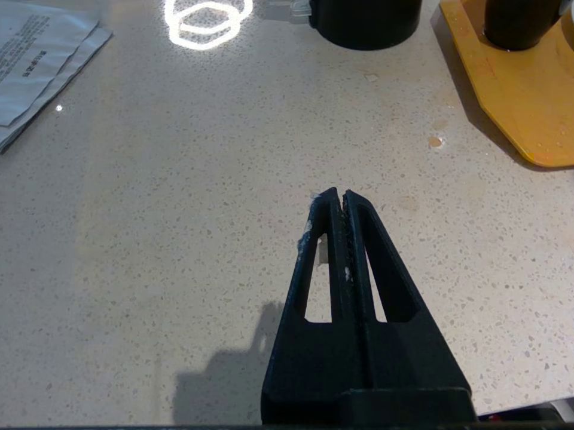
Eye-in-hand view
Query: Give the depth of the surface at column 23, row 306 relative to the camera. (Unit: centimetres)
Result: 35.1 cm.
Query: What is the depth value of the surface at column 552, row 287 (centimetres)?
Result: 31.3 cm.
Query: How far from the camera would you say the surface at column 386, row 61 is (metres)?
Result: I'd estimate 0.462 m.
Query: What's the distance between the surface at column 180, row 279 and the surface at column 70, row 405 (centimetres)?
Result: It comes to 12.6 cm.
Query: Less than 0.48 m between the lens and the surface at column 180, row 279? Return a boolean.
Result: True
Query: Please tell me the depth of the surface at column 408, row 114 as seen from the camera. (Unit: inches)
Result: About 16.5 in from the camera.
